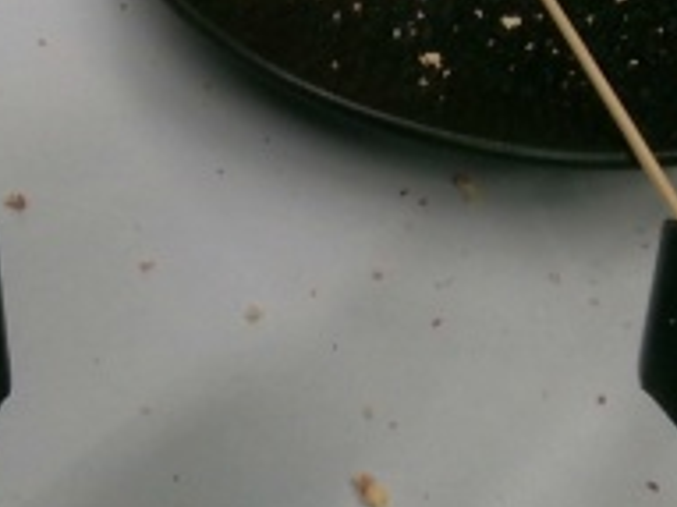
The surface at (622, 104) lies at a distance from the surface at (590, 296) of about 4.2 centimeters.
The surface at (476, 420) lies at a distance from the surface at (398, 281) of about 3.1 centimeters.
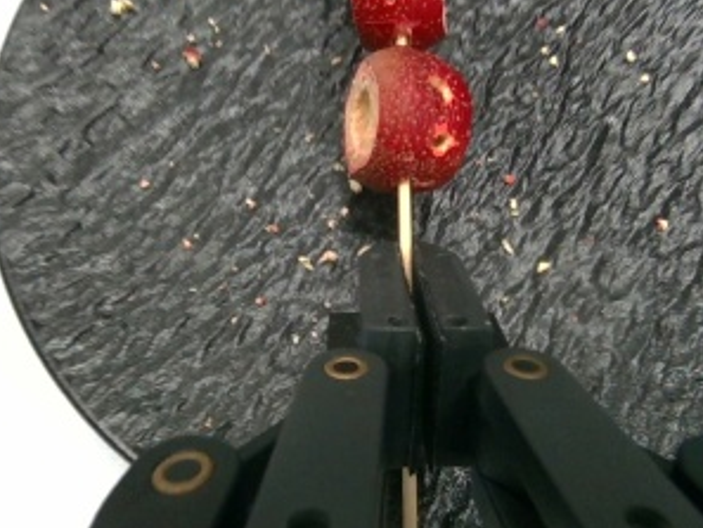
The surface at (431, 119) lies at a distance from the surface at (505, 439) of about 5.5 centimeters.
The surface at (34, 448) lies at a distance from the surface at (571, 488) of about 12.0 centimeters.
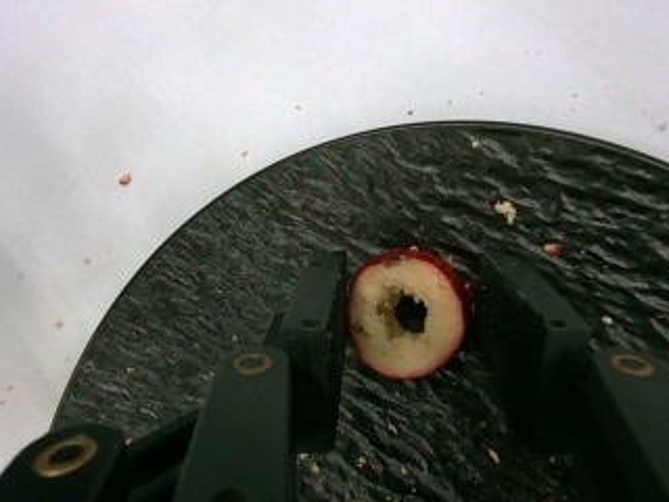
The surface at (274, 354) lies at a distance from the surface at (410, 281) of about 3.6 centimeters.
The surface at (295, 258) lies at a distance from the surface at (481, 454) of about 6.8 centimeters.
